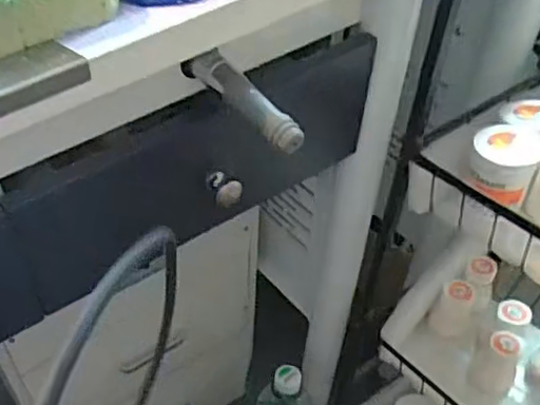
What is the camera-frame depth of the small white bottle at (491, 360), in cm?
74.0
